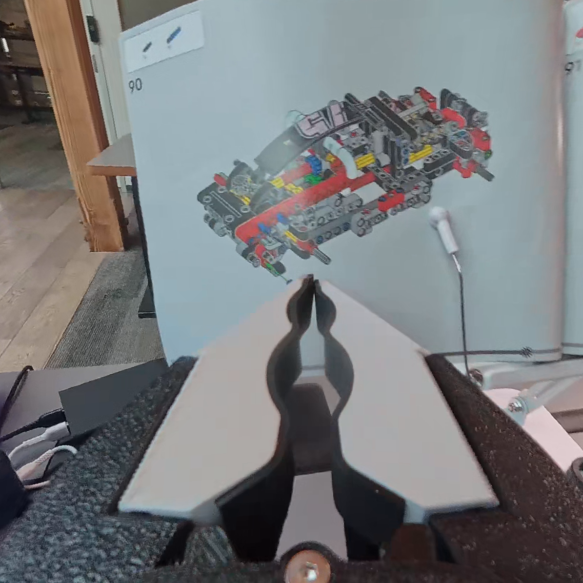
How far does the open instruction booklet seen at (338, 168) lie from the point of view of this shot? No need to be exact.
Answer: about 205 millimetres
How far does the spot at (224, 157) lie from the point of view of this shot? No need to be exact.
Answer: about 214 millimetres
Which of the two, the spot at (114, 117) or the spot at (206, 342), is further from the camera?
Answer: the spot at (114, 117)
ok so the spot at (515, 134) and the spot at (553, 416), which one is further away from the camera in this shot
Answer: the spot at (553, 416)
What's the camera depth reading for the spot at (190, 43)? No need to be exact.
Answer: about 216 millimetres
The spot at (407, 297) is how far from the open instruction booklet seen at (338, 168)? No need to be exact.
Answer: about 76 millimetres
